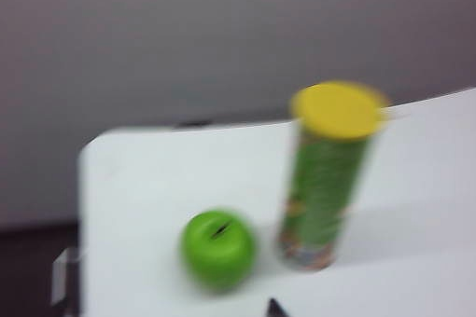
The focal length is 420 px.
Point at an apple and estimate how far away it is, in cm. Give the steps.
Position in the image: (217, 239)
Edge pixels: (218, 210), (218, 289)
Apparent size = 289 - 210 = 79 px
Actual size ≈ 7.9 cm
Distance from the camera = focal length × actual size / apparent size = 420 × 7.9 / 79 = 42.0 cm
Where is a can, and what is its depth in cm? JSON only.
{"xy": [339, 115], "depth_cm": 34.5}
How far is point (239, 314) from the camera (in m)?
0.433
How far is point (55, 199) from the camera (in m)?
1.220
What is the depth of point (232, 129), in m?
0.652
